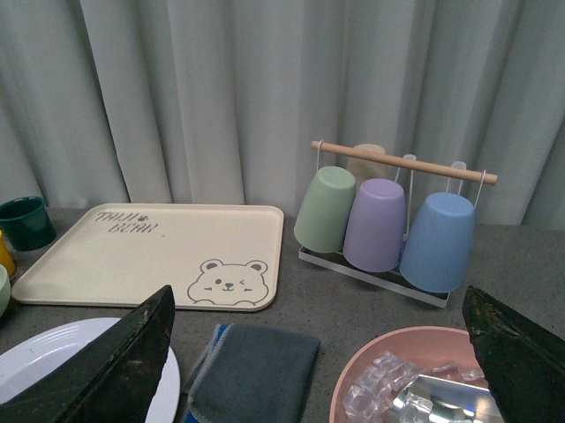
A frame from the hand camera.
Estimate the distance from the camera to the wood-barred cup rack at x=415, y=164. Report lengths in inches. Answer in a sentence.
Answer: That's 19in.
What is the true 3D distance from point x=165, y=31 to the wood-barred cup rack at x=415, y=164, in inches? Answer in a sentence.
Answer: It's about 17in.
Determine whether point x=384, y=184 or point x=249, y=25 is closer to the camera. Tell me briefly.
Answer: Point x=384, y=184.
please estimate depth for point x=439, y=69
Report lengths in inches. Answer in a sentence.
Answer: It's 23in away.
I'd like the distance from the camera to point x=268, y=17. Report lengths in inches. Tell me briefly.
Answer: Estimated at 20in.
